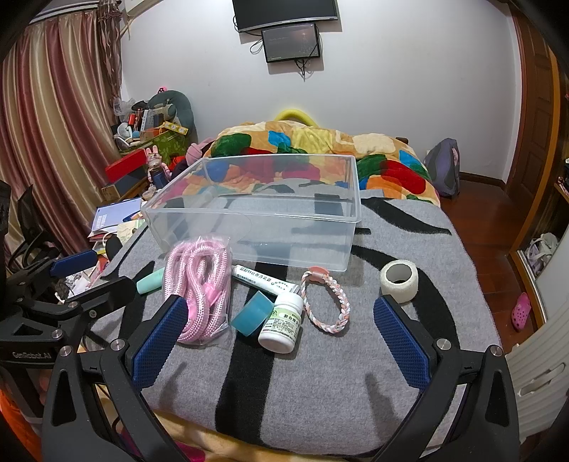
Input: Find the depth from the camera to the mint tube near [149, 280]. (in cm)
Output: 23.0cm
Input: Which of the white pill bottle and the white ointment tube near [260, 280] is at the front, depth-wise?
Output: the white pill bottle
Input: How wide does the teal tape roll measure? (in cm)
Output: 2.0cm
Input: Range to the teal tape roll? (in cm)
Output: 16.4cm
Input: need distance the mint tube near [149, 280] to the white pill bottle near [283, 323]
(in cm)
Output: 17.5cm
